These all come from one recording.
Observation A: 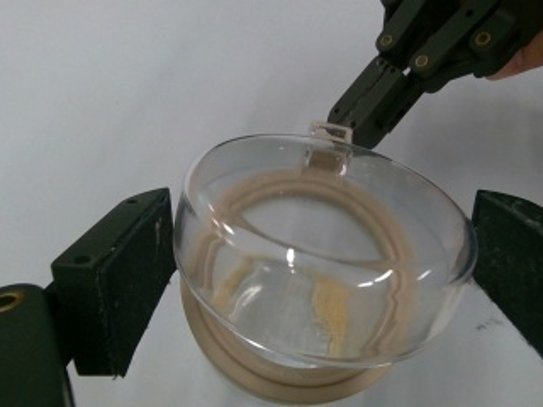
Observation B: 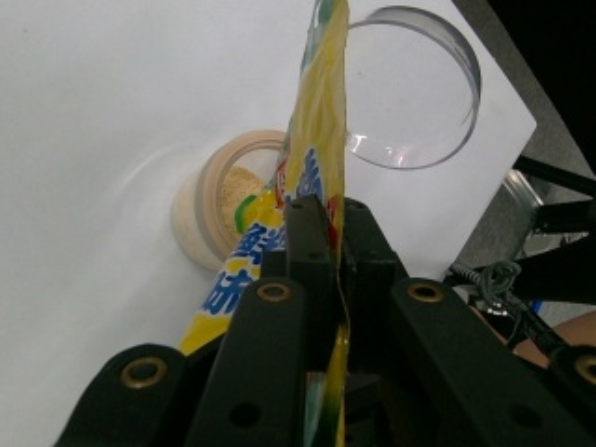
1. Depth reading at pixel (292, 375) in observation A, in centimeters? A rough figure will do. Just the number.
9
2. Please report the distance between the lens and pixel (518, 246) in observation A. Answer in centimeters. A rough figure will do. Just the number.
8
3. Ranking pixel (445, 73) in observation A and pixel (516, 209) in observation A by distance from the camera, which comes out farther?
pixel (445, 73) in observation A
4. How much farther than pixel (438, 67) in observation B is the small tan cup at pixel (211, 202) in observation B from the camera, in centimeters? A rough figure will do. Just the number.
3
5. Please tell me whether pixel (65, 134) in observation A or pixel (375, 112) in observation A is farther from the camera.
pixel (65, 134) in observation A
